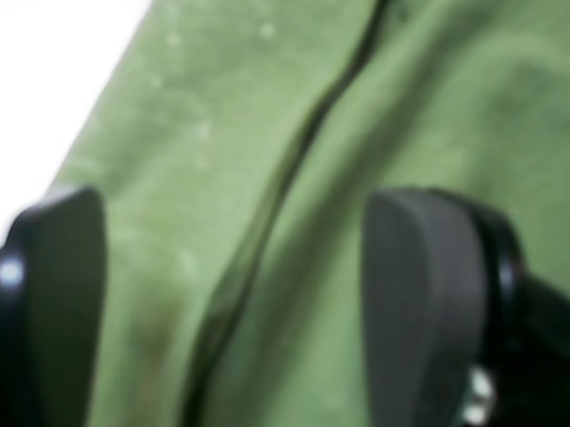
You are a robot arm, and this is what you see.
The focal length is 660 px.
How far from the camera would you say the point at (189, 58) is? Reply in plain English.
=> The camera is separated from the point at (189, 58) by 0.190 m.
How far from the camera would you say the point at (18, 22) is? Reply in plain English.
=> The camera is separated from the point at (18, 22) by 0.222 m.
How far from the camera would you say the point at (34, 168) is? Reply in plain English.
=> The camera is separated from the point at (34, 168) by 0.207 m.
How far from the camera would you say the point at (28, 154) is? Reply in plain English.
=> The camera is separated from the point at (28, 154) by 0.209 m.
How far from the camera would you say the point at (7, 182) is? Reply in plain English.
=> The camera is separated from the point at (7, 182) by 0.207 m.
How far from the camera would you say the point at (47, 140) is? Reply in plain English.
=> The camera is separated from the point at (47, 140) by 0.210 m.
